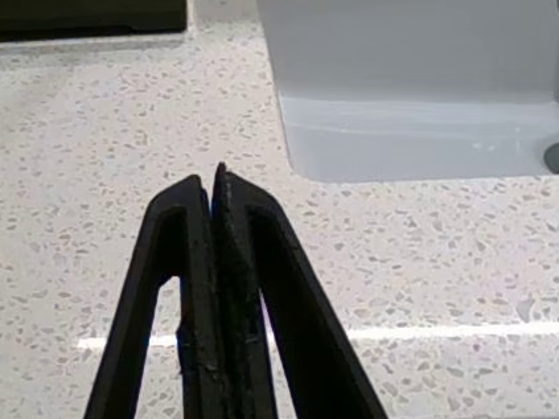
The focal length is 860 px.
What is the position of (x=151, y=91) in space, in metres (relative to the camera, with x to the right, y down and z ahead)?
(-0.066, -0.060, 0.434)

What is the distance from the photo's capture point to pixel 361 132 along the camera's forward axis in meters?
0.66

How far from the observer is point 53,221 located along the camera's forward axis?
1.145ft

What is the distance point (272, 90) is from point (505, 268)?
6.30 inches

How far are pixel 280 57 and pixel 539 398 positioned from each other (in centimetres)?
41.2

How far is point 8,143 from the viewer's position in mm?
394

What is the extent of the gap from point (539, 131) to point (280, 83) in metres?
0.20

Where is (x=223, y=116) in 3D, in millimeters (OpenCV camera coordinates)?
(-28, -44, 418)

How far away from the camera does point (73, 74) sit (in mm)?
446

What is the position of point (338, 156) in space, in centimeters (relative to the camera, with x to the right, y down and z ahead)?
(3.9, -3.7, 63.4)

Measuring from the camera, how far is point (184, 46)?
0.47 m

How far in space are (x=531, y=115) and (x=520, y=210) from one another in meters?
0.35

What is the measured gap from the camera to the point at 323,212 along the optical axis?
36.0cm

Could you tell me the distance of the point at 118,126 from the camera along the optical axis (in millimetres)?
408

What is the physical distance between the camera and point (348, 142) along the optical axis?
2.135ft

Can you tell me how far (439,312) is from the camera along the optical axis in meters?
0.32
